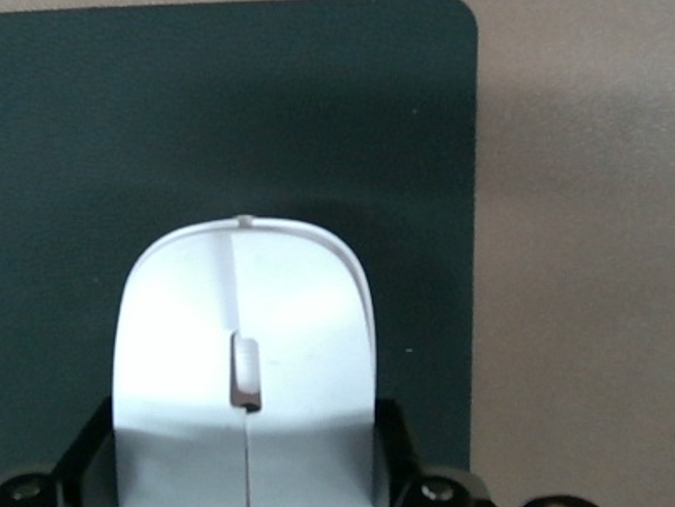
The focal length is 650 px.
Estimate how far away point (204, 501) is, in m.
0.141
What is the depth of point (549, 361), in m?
0.206
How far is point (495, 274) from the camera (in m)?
0.200
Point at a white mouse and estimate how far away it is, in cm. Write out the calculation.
Location: (242, 392)
Opposite edges: (114, 409), (372, 409)
Apparent size = 372 - 114 = 258 px
Actual size ≈ 5.6 cm
Distance from the camera = focal length · actual size / apparent size = 650 · 5.6 / 258 = 14.1 cm
